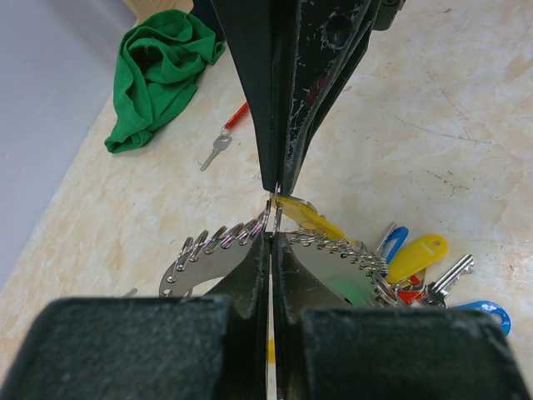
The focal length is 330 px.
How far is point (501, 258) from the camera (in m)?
0.195
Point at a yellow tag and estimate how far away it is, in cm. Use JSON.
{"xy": [298, 210], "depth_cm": 15.6}
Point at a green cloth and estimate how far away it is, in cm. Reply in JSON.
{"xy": [163, 53], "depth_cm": 43.1}
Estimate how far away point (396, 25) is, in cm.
34.1
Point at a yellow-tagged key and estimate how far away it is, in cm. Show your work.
Location: (426, 250)
Edge pixels: (407, 246), (422, 270)
Size in pixels = sqrt((422 - 407)**2 + (270 - 246)**2) = 28 px
Physical size ~ 1.8 cm
Distance from the camera = focal length * physical size / size in pixels = 330 * 1.8 / 28 = 21.2 cm
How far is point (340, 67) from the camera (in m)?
0.102
